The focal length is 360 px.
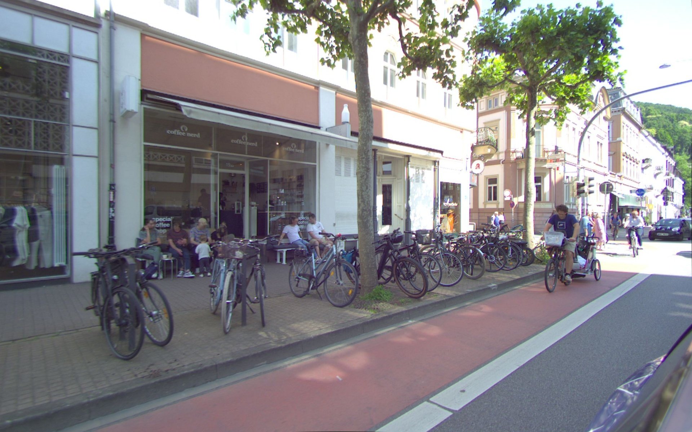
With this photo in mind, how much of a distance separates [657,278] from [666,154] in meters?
89.6

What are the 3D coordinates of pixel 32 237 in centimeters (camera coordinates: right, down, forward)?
(-607, 48, 705)

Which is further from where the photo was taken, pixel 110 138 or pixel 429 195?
pixel 429 195

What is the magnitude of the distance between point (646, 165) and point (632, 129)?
34.7 feet

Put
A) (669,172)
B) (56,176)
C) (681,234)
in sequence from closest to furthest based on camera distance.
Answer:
(56,176)
(681,234)
(669,172)

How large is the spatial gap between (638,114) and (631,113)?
240 inches

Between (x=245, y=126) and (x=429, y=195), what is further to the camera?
(x=429, y=195)

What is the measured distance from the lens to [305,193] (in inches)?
490

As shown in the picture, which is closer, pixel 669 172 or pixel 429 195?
pixel 429 195

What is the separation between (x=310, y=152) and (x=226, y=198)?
5.22 m

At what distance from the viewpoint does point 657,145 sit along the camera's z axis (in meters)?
64.8

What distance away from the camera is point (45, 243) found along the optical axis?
24.5 ft

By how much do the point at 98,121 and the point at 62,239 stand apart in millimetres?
2473

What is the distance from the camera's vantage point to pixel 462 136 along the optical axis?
59.7 feet

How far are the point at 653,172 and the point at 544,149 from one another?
5078 cm

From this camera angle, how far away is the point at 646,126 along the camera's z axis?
53.9 metres

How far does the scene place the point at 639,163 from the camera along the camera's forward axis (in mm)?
52133

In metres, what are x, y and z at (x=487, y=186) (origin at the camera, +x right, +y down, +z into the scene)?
(13.28, -2.22, 32.48)

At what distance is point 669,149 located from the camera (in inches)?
2908

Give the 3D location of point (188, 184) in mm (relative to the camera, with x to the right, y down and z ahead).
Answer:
(-6116, -1070, 14305)

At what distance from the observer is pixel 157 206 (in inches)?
525

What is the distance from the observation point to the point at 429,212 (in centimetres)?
1665

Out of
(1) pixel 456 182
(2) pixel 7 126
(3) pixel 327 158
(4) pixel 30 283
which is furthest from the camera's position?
(1) pixel 456 182
